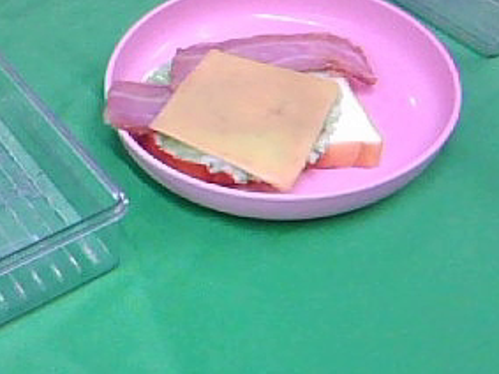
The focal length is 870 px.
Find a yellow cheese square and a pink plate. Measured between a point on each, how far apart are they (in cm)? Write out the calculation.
Yellow cheese square: at (256, 115), depth ≈ 49.7 cm
Pink plate: at (411, 106), depth ≈ 53.7 cm
Gap in the image plane ≈ 10.0 cm
Depth gap = 53.7 - 49.7 = 4.0 cm
Straight-line distance = √(gap in the image plane² + depth gap²) = √(10.0² + 4.0²) = 10.8 cm
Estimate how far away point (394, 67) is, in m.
0.558
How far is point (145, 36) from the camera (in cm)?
56.2
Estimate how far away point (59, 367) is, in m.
0.429
